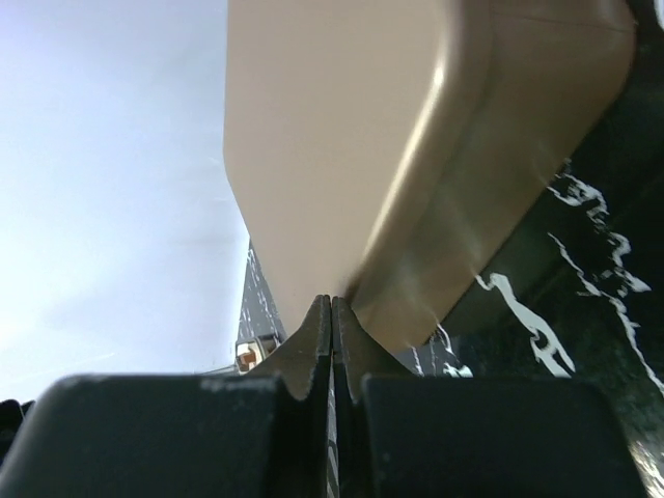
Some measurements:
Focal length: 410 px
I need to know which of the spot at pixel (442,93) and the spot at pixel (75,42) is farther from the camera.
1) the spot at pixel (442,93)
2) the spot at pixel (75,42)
2
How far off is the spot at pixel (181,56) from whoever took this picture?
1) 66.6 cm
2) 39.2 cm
2
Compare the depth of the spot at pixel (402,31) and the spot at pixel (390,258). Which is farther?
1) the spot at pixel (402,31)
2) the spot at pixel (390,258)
2
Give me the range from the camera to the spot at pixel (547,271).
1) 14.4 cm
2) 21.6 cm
1
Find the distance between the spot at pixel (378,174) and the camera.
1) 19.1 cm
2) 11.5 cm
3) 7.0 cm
2
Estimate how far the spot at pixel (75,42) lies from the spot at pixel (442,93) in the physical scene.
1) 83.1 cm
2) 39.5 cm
2
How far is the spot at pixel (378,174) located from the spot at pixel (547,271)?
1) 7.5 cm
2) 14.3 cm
1
